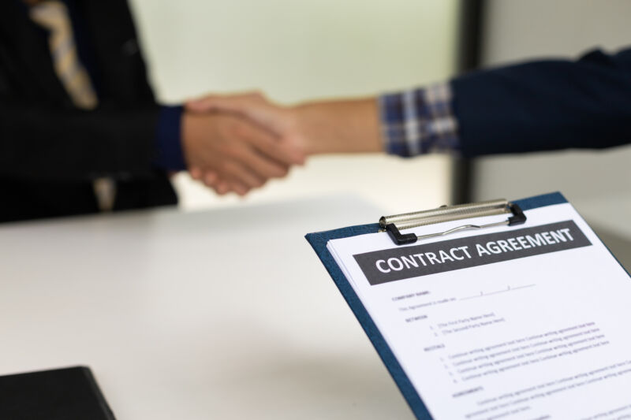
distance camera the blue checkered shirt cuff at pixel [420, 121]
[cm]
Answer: Looks like 123.2 cm.
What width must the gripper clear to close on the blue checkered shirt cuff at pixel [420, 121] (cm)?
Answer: 8.5 cm or so.
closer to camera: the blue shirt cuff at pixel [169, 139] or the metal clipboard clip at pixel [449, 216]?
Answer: It looks like the metal clipboard clip is nearer.
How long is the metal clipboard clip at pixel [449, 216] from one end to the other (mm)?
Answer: Maybe 109 mm.
